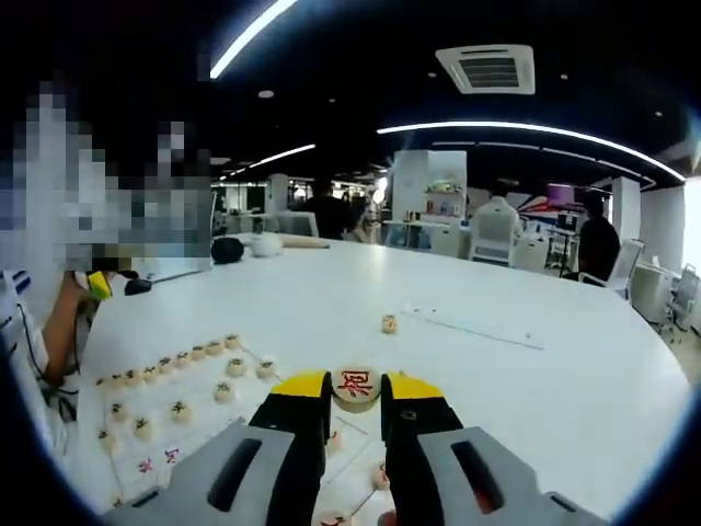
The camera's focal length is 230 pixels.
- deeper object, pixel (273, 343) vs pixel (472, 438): pixel (273, 343)
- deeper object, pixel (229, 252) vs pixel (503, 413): pixel (229, 252)
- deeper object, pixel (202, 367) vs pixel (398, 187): pixel (398, 187)
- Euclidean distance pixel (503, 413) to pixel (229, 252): 0.884 m
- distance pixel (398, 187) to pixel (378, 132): 1.420 m
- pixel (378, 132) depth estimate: 4.006 m
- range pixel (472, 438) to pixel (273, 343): 0.323 m
